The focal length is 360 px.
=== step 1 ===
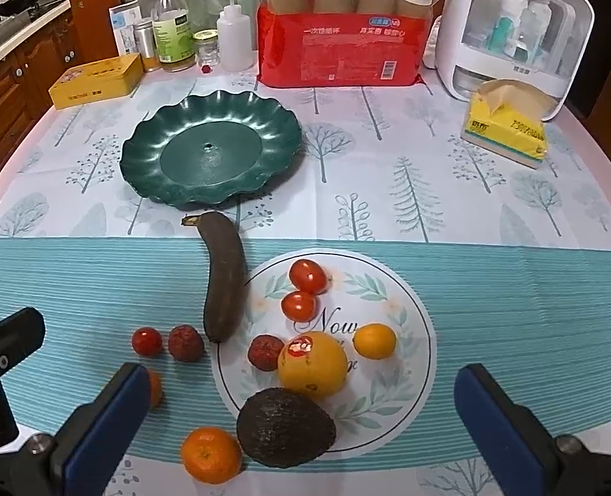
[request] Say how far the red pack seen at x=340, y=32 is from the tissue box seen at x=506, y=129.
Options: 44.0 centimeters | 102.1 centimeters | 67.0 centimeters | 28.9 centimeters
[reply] 28.9 centimeters
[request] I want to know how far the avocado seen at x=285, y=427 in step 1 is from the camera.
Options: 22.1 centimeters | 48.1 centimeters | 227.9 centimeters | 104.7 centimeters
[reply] 22.1 centimeters
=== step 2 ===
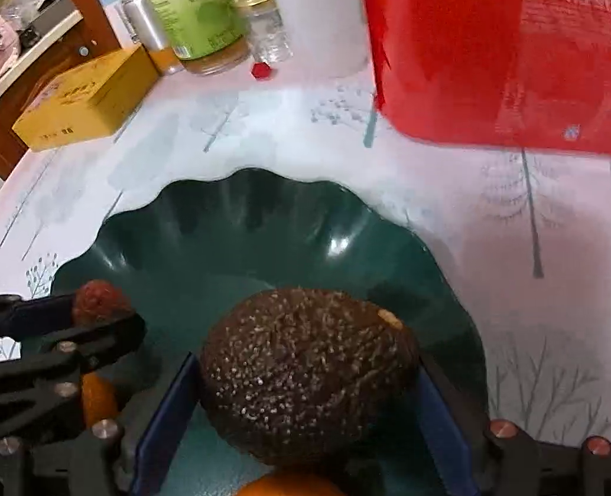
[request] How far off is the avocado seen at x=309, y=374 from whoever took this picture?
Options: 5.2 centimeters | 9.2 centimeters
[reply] 9.2 centimeters
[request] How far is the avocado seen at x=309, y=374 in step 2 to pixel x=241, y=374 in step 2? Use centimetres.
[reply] 1.9 centimeters
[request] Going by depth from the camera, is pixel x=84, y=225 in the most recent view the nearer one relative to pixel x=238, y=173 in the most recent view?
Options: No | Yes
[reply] No
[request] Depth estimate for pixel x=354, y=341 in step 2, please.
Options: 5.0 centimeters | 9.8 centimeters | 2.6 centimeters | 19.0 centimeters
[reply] 9.8 centimeters
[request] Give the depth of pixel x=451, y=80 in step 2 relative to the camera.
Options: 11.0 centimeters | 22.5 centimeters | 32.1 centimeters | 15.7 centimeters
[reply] 15.7 centimeters
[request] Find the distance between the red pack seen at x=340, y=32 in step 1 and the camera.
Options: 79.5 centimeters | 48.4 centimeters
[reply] 48.4 centimeters
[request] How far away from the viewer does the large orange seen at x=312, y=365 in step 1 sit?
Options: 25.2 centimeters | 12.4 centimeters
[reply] 25.2 centimeters
